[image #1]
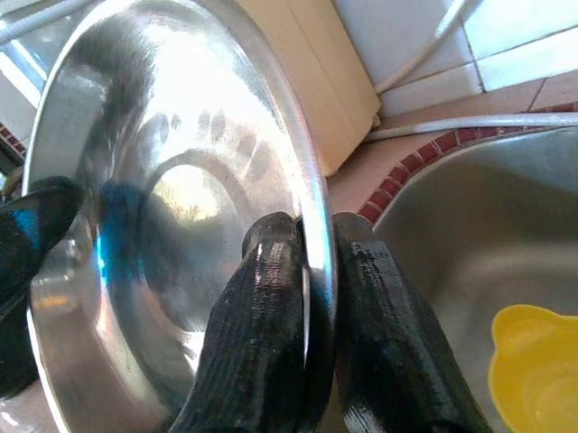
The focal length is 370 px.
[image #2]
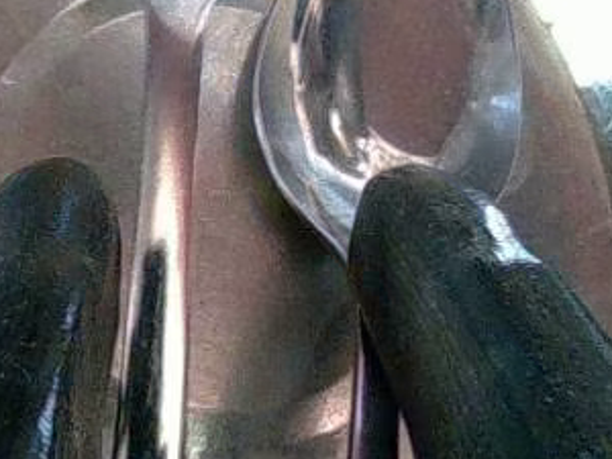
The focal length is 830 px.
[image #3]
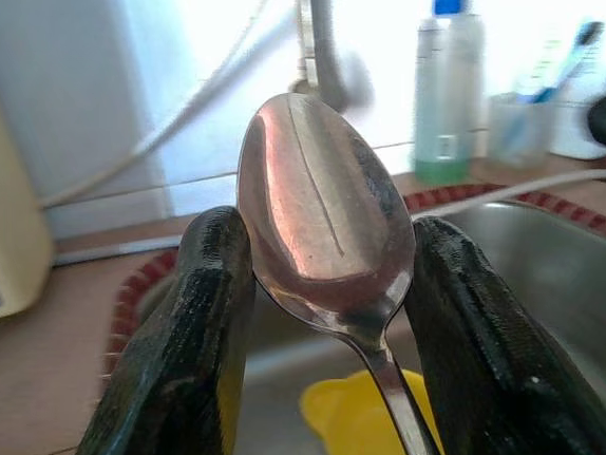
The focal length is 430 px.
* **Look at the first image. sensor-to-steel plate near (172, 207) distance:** 16 cm
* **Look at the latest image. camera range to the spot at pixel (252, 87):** 43 cm
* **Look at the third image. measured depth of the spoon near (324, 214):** 11 cm
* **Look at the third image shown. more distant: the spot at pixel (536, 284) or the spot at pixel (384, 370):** The spot at pixel (536, 284)
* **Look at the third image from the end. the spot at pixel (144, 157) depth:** 17 cm
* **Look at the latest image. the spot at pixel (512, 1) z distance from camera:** 49 cm
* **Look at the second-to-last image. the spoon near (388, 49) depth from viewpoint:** 13 cm
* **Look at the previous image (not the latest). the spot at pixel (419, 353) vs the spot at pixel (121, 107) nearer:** The spot at pixel (419, 353)
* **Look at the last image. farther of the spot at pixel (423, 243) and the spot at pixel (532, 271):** The spot at pixel (532, 271)
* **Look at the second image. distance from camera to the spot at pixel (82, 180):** 9 cm
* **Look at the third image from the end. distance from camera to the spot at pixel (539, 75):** 35 cm
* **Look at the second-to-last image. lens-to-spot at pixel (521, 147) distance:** 15 cm
